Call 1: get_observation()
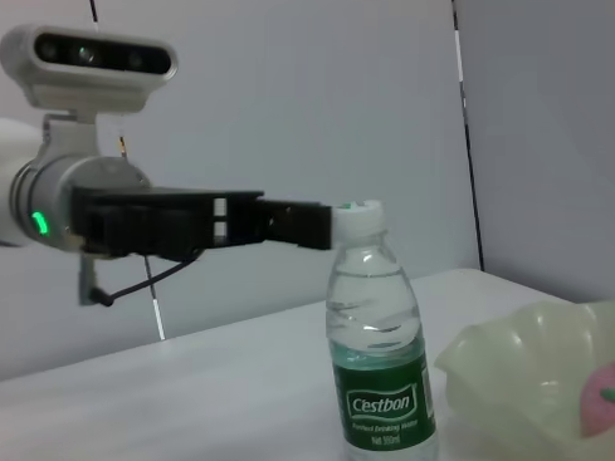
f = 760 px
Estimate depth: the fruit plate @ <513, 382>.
About 0.554 m.
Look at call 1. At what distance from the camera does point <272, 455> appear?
About 0.548 m from the camera.
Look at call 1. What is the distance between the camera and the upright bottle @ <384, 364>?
I'd estimate 0.456 m.
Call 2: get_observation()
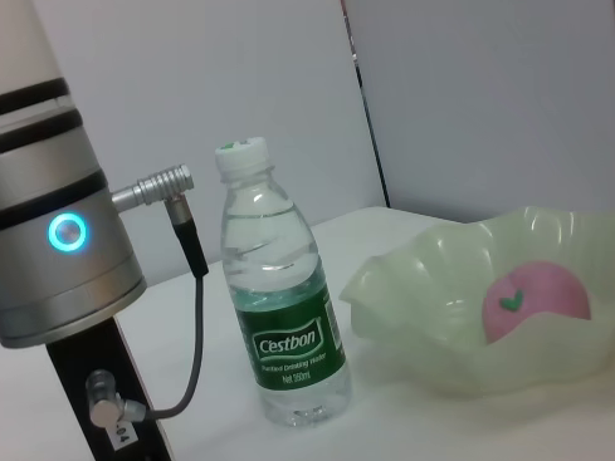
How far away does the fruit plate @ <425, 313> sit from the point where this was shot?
Roughly 0.555 m from the viewpoint.
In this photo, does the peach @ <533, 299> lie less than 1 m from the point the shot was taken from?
Yes
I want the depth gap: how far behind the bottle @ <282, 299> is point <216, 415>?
That's about 0.072 m.
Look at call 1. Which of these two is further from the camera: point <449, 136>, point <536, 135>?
Looks like point <449, 136>.
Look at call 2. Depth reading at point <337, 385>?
The depth is 0.474 m.
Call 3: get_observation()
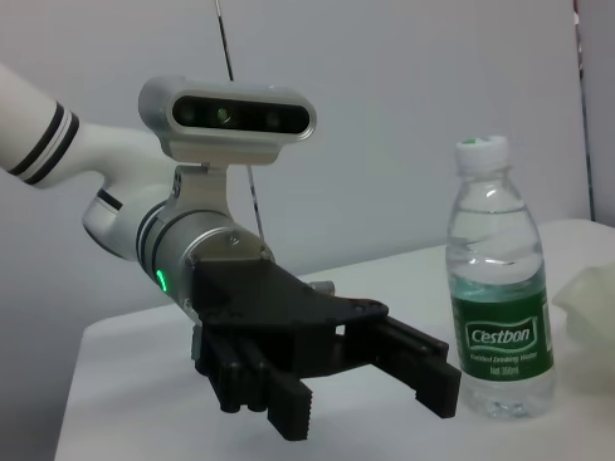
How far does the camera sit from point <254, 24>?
It's about 0.830 m away.
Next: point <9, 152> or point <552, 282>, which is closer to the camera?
point <9, 152>
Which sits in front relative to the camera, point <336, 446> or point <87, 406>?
Going with point <336, 446>.
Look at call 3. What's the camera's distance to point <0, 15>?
0.780 m from the camera.
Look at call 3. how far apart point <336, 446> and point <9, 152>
They're about 0.295 m apart.
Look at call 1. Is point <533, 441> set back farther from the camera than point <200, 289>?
No
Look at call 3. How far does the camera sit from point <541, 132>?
I'd say 0.914 m.
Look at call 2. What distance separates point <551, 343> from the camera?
About 0.413 m from the camera.
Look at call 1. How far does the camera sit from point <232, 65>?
Its depth is about 0.831 m.
